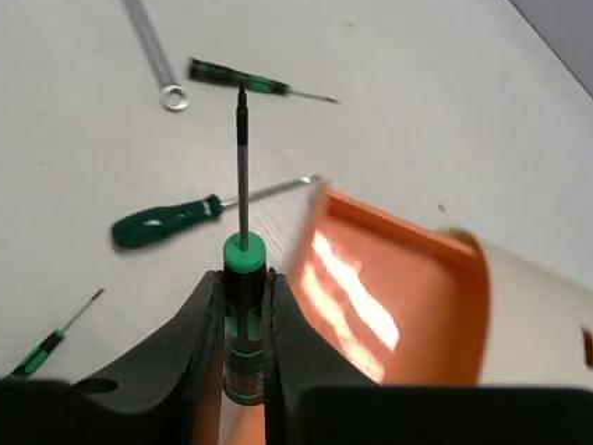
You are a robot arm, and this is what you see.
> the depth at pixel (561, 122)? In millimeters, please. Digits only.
581
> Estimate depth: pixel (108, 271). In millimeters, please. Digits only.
472
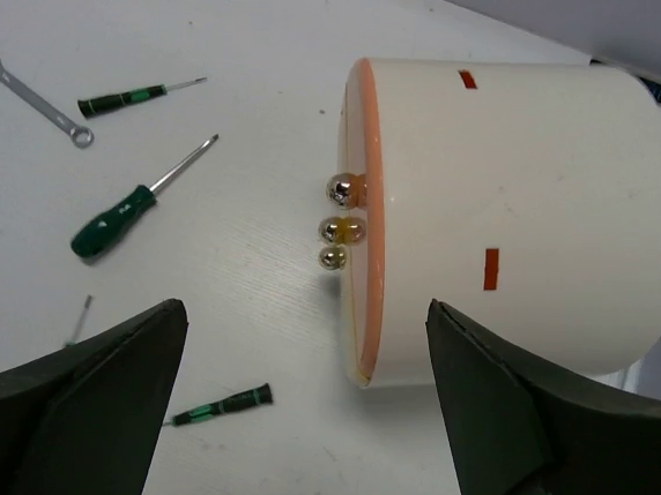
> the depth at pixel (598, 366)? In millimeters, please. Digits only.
275
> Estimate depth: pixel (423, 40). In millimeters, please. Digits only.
566
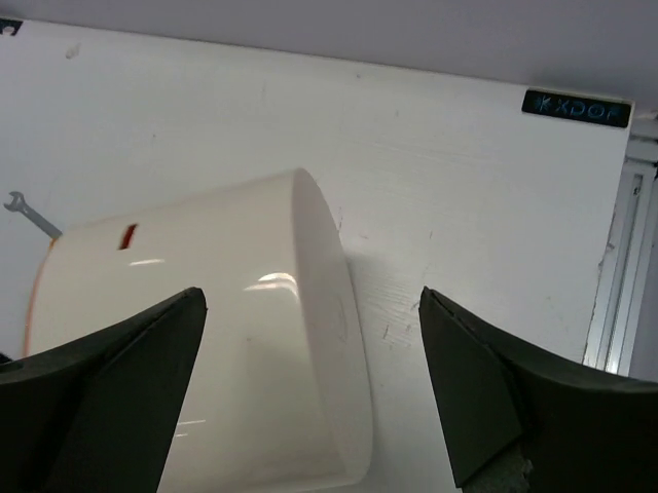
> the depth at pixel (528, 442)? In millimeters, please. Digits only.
70
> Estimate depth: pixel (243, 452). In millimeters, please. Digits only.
213
